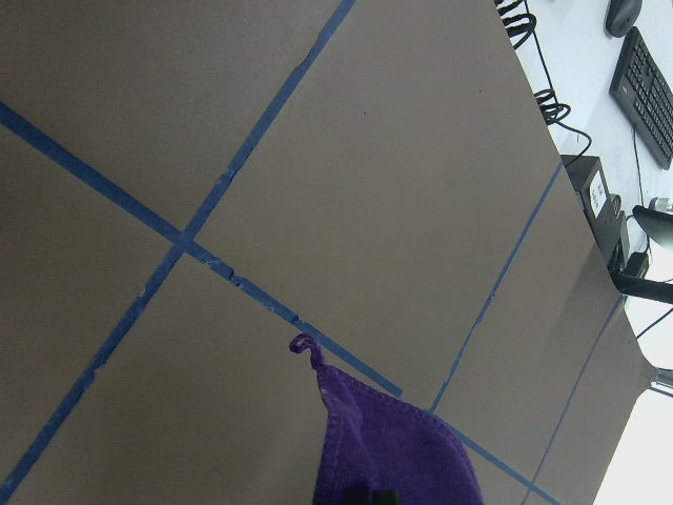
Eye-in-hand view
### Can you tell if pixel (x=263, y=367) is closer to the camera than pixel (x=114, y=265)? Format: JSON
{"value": false}

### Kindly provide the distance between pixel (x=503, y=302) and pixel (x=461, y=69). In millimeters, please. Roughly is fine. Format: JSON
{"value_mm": 316}

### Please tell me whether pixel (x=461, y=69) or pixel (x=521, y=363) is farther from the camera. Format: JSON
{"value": "pixel (x=521, y=363)"}

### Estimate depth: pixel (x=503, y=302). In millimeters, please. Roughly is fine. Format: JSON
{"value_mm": 666}

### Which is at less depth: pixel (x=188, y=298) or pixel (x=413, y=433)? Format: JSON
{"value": "pixel (x=413, y=433)"}

